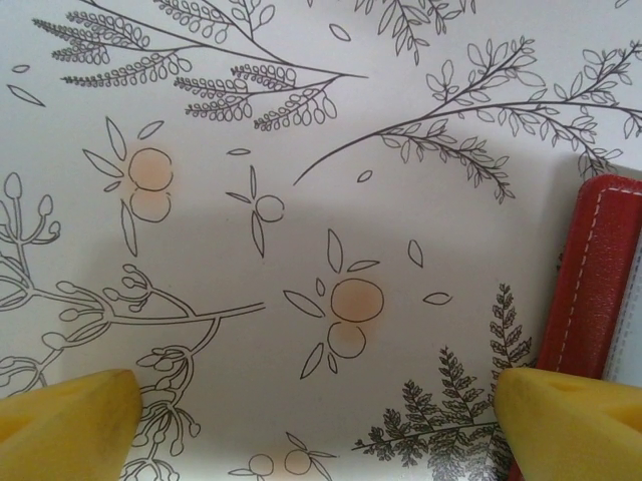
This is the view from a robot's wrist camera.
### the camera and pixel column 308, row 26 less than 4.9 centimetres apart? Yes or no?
no

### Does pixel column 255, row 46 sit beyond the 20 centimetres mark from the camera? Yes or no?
no

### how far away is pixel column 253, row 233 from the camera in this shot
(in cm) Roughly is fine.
9

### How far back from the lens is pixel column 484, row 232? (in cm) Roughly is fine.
9

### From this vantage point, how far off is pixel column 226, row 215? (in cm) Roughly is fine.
9

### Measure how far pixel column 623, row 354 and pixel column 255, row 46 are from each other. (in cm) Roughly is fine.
11

